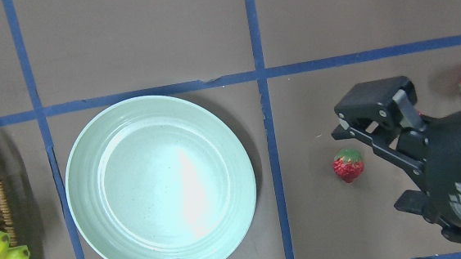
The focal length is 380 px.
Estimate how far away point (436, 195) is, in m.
0.224
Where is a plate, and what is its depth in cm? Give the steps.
Pixel: (160, 187)
Edge pixels: (65, 186), (255, 186)
Apparent span = 255 - 65 = 190 px
True span ≈ 19.8 cm
Distance = focal length * true span / apparent span = 380 * 19.8 / 190 = 39.6 cm
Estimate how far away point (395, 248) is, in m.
0.438
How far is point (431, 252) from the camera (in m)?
0.439
